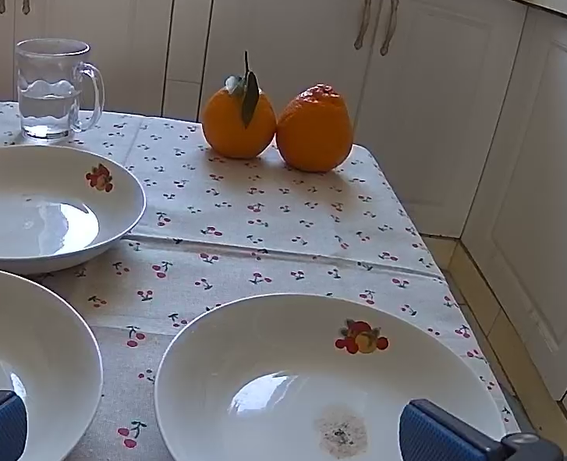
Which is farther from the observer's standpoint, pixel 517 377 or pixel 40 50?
pixel 517 377

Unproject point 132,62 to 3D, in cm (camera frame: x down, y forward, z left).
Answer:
(-38.9, 126.4, 33.9)

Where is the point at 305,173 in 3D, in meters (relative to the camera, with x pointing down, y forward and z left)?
(-0.060, 0.613, -0.023)

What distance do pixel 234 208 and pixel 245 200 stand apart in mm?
21

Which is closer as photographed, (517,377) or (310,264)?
(310,264)

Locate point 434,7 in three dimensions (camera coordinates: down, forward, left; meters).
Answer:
(-0.519, 1.257, -0.359)

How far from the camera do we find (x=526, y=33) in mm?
1273

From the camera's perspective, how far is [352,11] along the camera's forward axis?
1253 mm

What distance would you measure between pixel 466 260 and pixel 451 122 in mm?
374

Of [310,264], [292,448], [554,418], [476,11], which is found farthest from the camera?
[476,11]

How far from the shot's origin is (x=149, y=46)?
4.098ft

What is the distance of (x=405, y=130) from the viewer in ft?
4.623

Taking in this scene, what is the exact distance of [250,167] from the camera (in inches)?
23.55

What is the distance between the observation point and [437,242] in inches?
61.94

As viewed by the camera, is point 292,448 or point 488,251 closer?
point 292,448

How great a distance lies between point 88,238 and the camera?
16.01 inches

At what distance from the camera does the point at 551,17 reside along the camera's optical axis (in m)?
1.165

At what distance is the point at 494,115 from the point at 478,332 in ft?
1.783

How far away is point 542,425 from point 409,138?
747mm

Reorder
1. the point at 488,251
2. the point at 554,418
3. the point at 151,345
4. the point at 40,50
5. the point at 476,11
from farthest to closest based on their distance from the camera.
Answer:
the point at 488,251, the point at 476,11, the point at 554,418, the point at 40,50, the point at 151,345

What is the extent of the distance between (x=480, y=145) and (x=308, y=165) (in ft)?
3.213

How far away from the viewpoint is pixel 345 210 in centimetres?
55.4

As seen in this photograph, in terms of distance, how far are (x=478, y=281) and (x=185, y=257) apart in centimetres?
117.4
